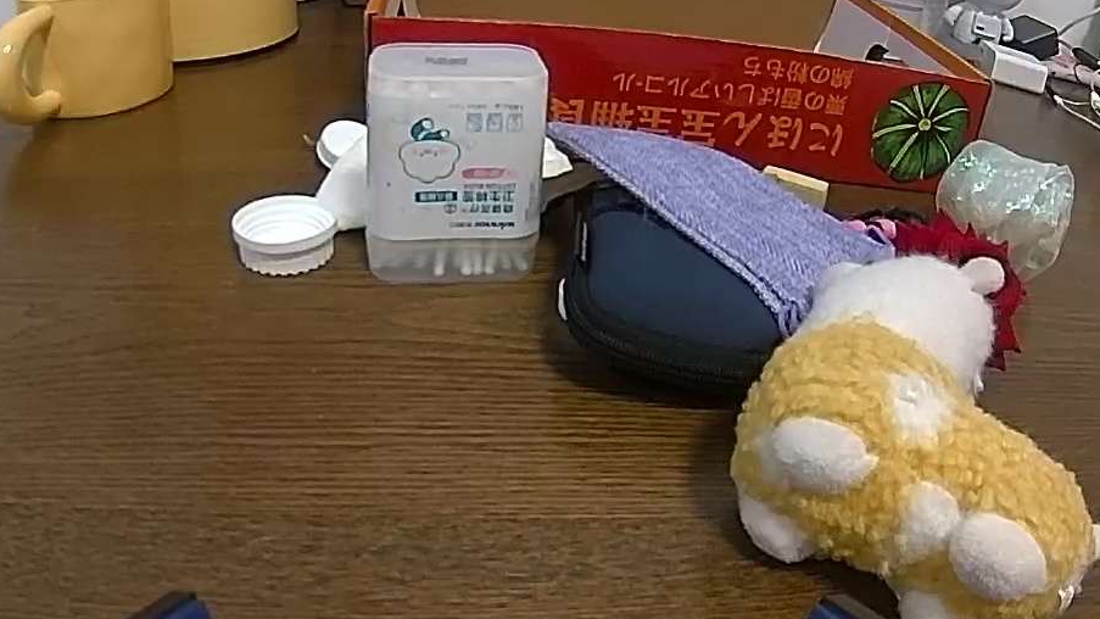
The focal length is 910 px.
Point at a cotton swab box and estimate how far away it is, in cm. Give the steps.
Pixel: (458, 162)
Edge pixels: (453, 280), (458, 44)
Size in the image = sqrt((458 - 453)**2 + (280 - 44)**2) = 236 px
True size ~ 8.7 cm
Distance from the camera = focal length * true size / size in the image = 910 * 8.7 / 236 = 33.5 cm
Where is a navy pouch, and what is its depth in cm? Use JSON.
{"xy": [669, 290], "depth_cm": 27.8}
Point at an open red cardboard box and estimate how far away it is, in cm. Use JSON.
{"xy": [681, 83], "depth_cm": 41.1}
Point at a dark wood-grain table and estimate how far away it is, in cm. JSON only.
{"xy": [145, 436], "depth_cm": 25.7}
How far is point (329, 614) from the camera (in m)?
0.212
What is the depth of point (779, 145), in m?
0.434
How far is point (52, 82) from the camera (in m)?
0.450
